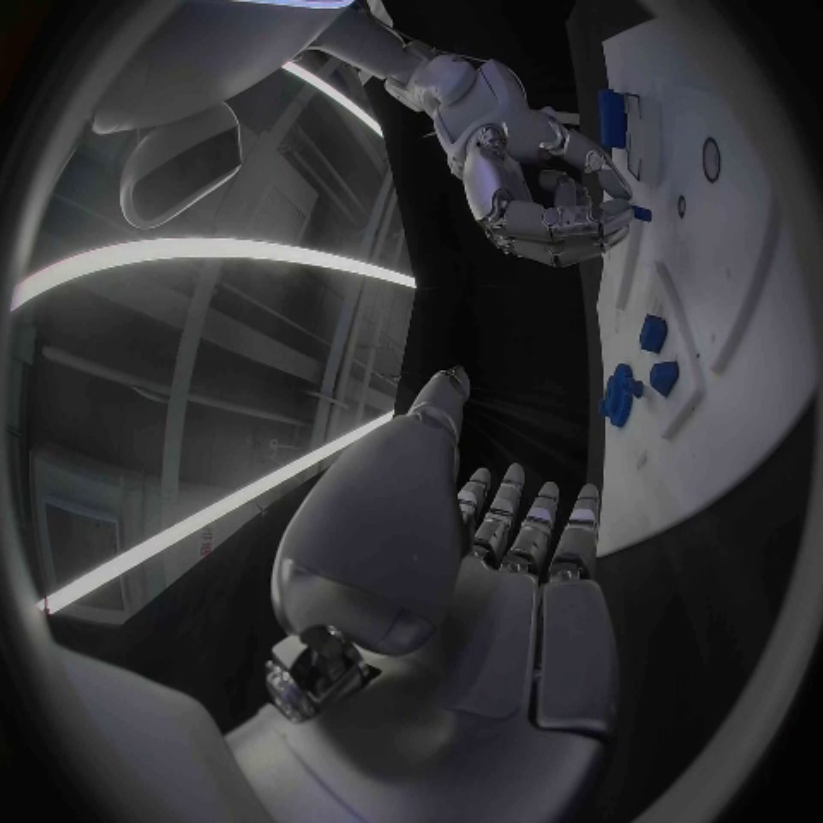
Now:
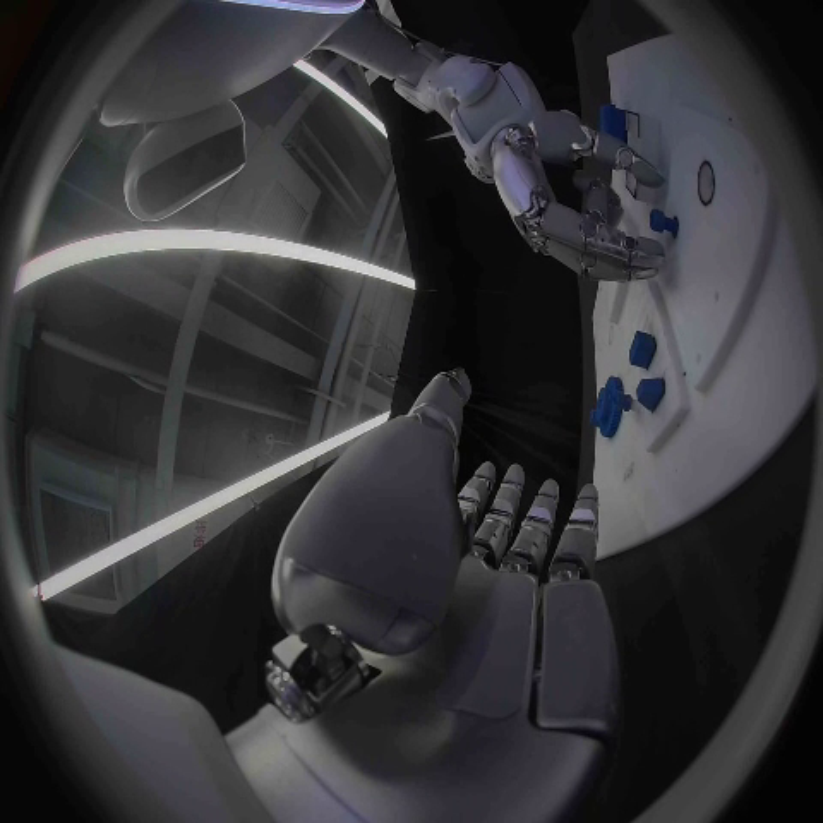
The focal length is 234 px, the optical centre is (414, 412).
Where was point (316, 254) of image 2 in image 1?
[315, 257]
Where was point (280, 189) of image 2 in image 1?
[277, 194]
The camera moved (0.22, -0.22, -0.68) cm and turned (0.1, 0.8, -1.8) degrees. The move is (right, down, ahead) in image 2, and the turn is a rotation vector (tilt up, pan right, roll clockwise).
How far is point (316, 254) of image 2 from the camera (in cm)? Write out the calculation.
Same point in image 1: (315, 257)
Lens distortion: too large to triangulate
Depth by eye: about 145.0 cm
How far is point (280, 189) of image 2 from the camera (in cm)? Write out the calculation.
Same point in image 1: (277, 194)
Lens distortion: too large to triangulate
Depth by eye: about 168.7 cm
